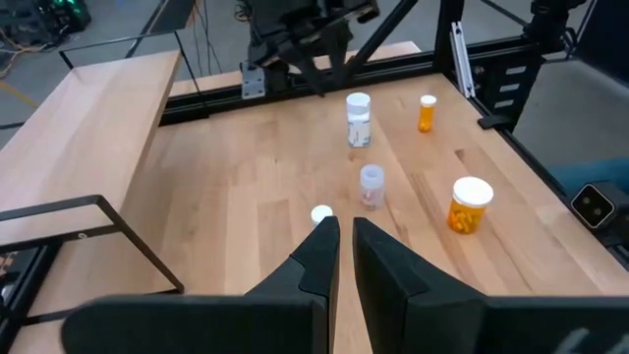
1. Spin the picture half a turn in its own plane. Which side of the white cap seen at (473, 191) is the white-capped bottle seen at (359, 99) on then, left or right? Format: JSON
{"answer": "right"}
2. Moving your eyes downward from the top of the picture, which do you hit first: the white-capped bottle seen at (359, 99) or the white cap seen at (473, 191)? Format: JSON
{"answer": "the white-capped bottle"}
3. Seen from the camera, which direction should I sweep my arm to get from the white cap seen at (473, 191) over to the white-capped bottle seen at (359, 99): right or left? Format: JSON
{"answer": "left"}
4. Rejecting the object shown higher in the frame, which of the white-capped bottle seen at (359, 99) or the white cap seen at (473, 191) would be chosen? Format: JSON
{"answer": "the white cap"}
